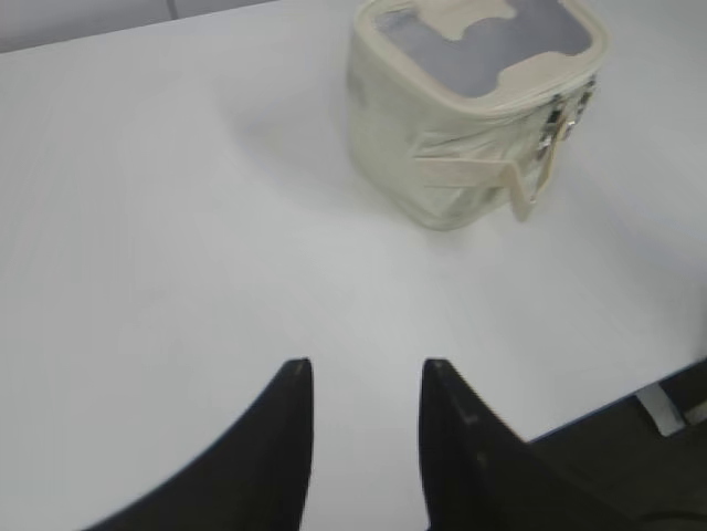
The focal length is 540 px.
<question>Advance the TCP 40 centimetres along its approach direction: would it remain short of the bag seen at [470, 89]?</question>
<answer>no</answer>
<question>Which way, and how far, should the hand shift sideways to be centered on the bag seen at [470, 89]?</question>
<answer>Should be 7.3 centimetres to the right.</answer>
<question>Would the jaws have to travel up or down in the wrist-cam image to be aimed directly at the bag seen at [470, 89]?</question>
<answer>Should be up.</answer>
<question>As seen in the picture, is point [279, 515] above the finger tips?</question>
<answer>No.</answer>
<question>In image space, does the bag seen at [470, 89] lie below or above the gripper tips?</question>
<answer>In the frame, the bag seen at [470, 89] is above the gripper tips.</answer>
